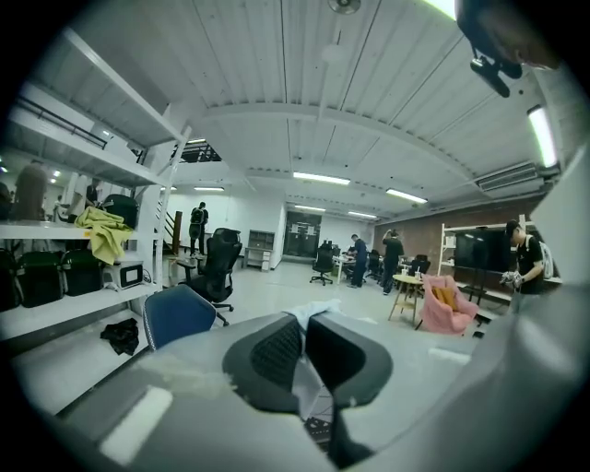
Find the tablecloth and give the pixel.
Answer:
(314, 312)

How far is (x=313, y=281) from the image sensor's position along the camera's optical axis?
3681mm

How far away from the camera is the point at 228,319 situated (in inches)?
57.08

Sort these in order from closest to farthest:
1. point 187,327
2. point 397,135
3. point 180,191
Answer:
point 187,327
point 397,135
point 180,191

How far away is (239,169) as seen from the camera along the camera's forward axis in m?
2.948

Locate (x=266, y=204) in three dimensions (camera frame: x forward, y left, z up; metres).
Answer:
(4.173, 1.033, 1.059)

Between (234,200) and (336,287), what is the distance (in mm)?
3994

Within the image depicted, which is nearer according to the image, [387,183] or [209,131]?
[209,131]

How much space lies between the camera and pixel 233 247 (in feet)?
4.550

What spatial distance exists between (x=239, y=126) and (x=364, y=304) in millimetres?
3900

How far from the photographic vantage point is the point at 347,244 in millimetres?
5081

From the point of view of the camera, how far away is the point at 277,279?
3.433 metres

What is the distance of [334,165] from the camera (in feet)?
8.900

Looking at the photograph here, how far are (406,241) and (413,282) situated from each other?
3.694 meters

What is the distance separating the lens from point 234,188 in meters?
4.096

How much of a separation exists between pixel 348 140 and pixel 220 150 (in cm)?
224.0

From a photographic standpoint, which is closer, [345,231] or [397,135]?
[397,135]

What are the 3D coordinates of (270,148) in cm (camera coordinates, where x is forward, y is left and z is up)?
(238.4, 57.2, 173.5)
